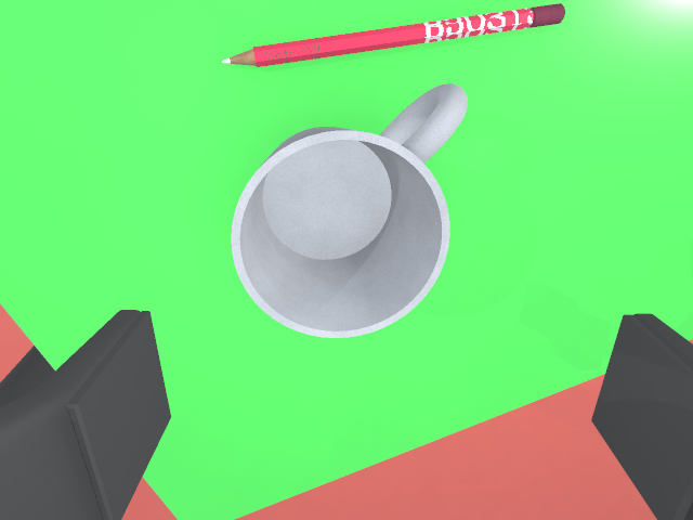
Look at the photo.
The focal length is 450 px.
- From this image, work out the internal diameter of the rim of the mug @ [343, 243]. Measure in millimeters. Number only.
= 68
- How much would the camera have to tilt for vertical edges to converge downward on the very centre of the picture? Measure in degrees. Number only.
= 24
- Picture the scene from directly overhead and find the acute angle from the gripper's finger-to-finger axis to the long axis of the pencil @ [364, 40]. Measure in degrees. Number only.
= 8
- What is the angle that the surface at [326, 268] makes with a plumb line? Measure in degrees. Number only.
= 5
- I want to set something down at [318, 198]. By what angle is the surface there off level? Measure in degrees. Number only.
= 0
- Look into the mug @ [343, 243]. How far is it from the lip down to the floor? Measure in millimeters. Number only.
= 56
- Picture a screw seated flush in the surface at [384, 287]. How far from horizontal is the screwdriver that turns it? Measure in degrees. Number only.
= 5
